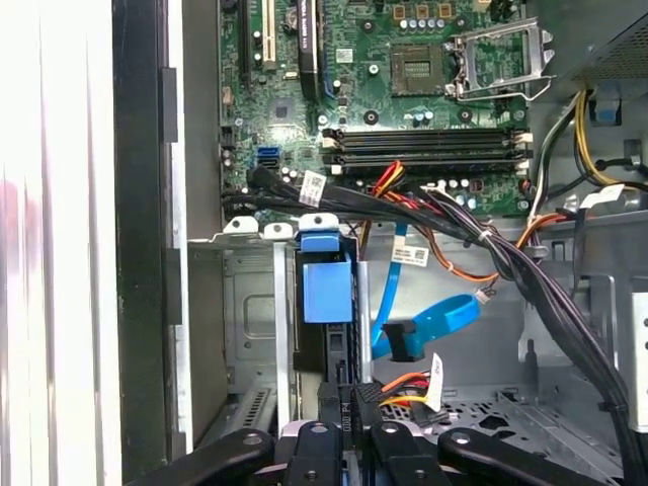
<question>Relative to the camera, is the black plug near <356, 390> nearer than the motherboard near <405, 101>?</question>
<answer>Yes.</answer>
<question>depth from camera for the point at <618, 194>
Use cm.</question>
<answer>23.0 cm.</answer>
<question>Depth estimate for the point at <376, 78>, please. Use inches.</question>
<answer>12.6 in, roughly.</answer>
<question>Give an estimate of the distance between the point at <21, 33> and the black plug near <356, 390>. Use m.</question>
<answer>0.403 m or so.</answer>
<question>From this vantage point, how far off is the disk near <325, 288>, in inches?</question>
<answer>7.0 in from the camera.</answer>
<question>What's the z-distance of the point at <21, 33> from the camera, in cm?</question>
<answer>Estimated at 33.9 cm.</answer>
